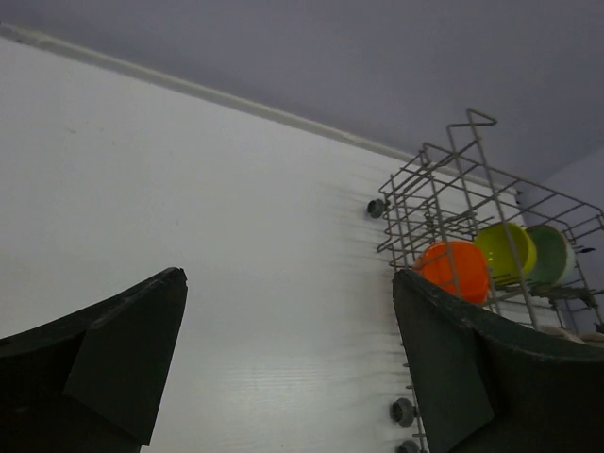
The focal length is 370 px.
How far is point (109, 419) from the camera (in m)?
0.089
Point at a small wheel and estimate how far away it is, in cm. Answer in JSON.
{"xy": [401, 410], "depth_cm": 49.6}
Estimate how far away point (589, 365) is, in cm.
4.7
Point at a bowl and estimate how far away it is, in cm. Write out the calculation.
Pixel: (432, 264)
Endpoints: (427, 248), (488, 284)
Size in the image = sqrt((488 - 427)^2 + (284 - 248)^2) = 71 px
Real size ≈ 9.2 cm
Distance from the camera = focal length * real size / size in the image = 370 * 9.2 / 71 = 47.9 cm
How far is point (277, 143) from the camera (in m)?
0.654
